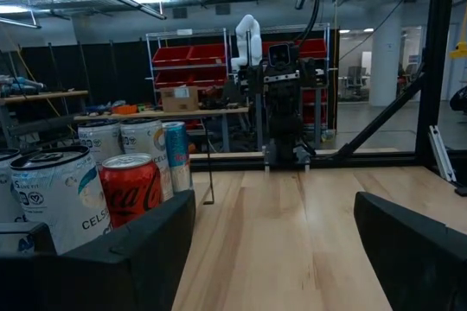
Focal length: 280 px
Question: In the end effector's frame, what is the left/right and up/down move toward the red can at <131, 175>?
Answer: left by 5.7 in, then down by 2.5 in

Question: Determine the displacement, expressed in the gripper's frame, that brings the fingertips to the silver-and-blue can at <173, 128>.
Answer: left by 5.9 in, then down by 2.2 in, then forward by 14.0 in

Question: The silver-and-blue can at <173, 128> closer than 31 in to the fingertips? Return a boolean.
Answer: true

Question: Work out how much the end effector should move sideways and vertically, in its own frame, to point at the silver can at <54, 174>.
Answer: left by 6.3 in, then down by 1.0 in

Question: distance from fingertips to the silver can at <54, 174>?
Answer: 7.4 in

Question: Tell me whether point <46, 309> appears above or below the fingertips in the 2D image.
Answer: below

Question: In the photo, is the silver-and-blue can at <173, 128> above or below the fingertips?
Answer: above

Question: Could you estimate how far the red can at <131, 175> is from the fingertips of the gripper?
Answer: 9.3 in

